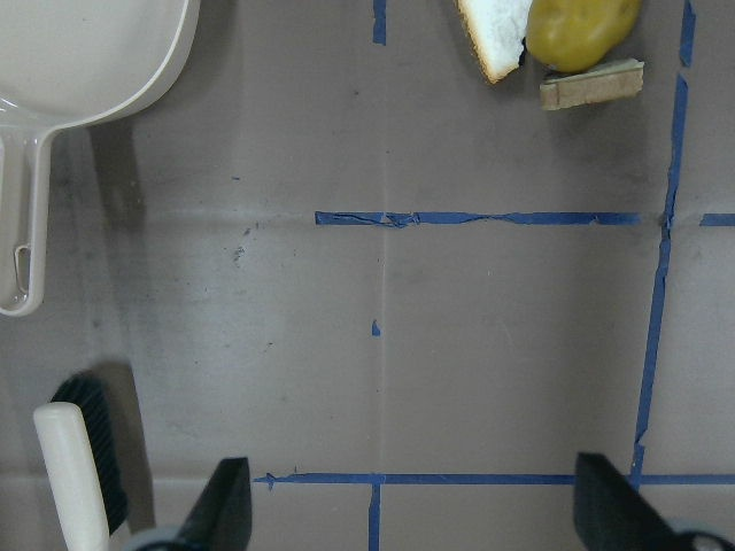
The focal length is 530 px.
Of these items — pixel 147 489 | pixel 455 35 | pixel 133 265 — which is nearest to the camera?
pixel 455 35

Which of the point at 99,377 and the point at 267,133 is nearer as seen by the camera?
the point at 267,133

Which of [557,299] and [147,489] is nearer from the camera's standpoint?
[557,299]

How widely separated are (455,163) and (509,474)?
284 mm

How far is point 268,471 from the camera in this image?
490 millimetres

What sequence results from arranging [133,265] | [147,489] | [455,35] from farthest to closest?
[147,489] > [133,265] > [455,35]

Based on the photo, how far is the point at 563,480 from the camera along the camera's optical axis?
1.601 feet

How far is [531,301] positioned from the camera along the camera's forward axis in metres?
0.453

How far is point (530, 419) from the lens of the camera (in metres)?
0.476

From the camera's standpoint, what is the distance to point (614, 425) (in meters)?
0.476

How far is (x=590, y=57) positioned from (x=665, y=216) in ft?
0.498

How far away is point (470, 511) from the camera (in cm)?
49.6

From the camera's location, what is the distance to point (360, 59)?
415 millimetres

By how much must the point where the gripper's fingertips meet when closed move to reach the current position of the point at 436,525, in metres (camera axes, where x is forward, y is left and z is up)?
(0.339, -0.051, -0.176)

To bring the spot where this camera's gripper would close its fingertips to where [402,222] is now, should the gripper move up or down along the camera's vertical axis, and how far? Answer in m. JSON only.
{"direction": "up", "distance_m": 0.102}

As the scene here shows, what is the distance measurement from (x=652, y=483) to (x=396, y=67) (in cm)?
43.2

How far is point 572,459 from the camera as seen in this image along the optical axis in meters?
0.484

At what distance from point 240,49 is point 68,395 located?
33.0cm

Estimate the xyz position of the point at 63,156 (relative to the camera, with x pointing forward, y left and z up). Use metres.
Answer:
(0.434, 0.249, 0.097)

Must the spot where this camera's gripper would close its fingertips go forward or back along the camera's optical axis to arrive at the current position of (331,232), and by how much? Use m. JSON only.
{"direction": "forward", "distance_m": 0.283}

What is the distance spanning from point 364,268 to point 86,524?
0.313 metres

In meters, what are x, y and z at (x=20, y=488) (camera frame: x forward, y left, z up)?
(0.497, 0.328, -0.200)

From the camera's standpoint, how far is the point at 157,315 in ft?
1.509

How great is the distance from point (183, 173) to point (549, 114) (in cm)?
29.8

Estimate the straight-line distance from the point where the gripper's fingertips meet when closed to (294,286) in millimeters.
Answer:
306

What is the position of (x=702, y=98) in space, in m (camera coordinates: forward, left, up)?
(0.418, -0.261, 0.140)
